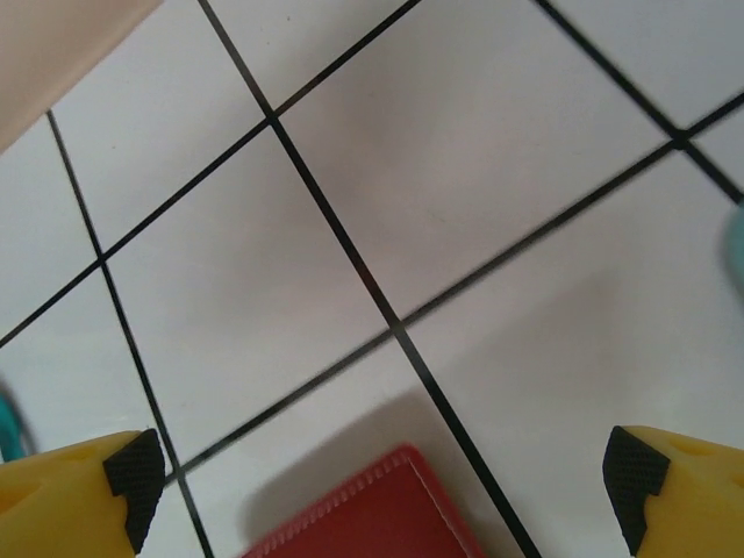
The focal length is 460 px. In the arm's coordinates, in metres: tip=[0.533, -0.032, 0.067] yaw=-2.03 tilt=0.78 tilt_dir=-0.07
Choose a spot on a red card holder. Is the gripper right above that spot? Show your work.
Red card holder: at (391, 512)
Spot straight below the gripper: (441, 433)
Offset right in the image ≈ -0.017 m
Offset up in the image ≈ -0.023 m
Image right, in the arm's axes = (cos(yaw), sin(yaw)) = (cos(-2.03), sin(-2.03)) = (-0.443, -0.896)
Image up, in the arm's axes = (-sin(yaw), cos(yaw)) = (0.896, -0.443)
Move = offset right × image right + offset up × image up = -0.017 × (-0.443, -0.896) + (-0.023) × (0.896, -0.443) = (-0.013, 0.025) m
Goal = tip + move = (0.533, -0.032) + (-0.013, 0.025) = (0.520, -0.007) m
Length of the move = √((-0.013)² + 0.025²) = 0.028 m
Lined up (within 0.02 m)? 0.028 ≥ 0.02, so no
